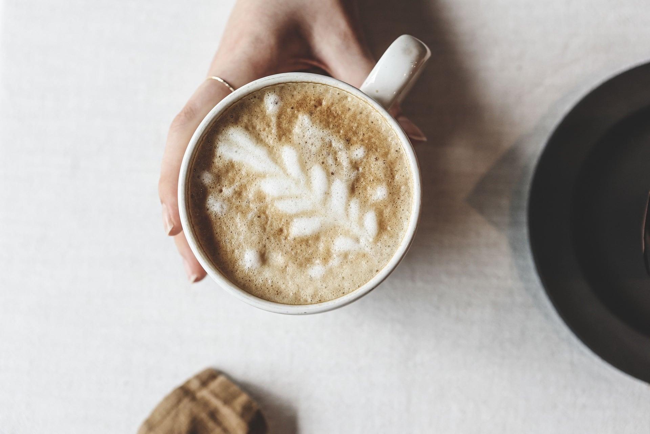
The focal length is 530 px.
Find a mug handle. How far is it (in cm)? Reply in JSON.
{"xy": [396, 71], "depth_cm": 21.1}
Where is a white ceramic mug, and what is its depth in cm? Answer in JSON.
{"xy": [379, 99], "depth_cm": 21.3}
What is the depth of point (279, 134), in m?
0.218
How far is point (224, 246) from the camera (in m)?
0.216
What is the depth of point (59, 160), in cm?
30.2
